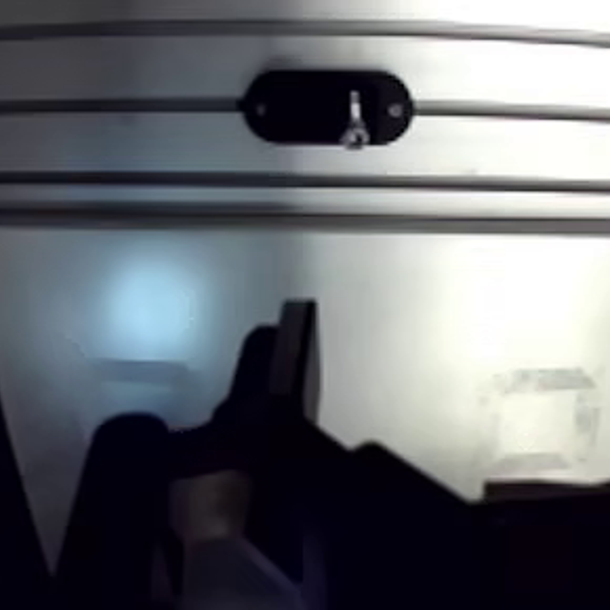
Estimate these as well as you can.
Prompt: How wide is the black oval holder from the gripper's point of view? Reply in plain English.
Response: The black oval holder has a width of 4.5 cm.

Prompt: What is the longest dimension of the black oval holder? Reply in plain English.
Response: The longest measurement of the black oval holder is around 10.9 cm.

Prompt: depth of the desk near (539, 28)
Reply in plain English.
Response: Along the camera's viewing axis, the desk is 49.1 cm out.

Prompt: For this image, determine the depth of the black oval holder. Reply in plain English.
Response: The camera's distance to the black oval holder comes out to 49.0 cm.

